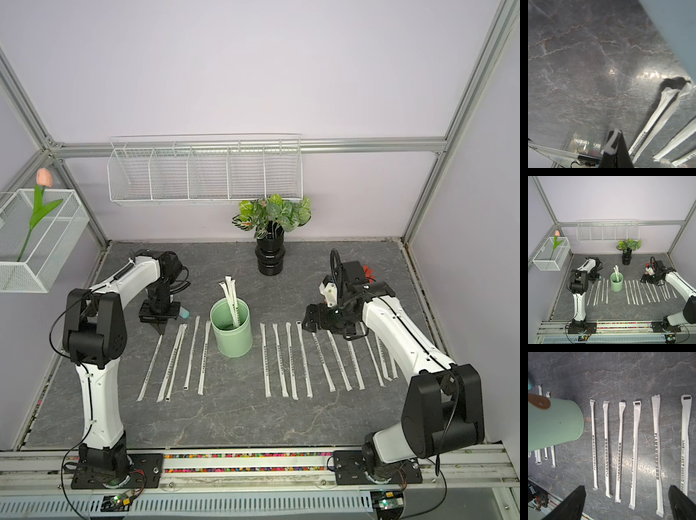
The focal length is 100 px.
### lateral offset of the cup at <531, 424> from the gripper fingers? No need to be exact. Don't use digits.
left one hundred fifty-seven millimetres

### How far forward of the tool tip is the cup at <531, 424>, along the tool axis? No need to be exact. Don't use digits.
eighty-eight millimetres

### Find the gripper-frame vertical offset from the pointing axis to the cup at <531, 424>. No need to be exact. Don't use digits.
up thirty-three millimetres

